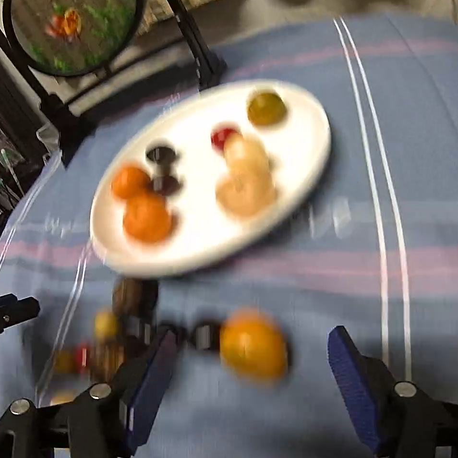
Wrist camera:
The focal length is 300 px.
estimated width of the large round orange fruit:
3.8 cm
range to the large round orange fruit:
15.4 cm
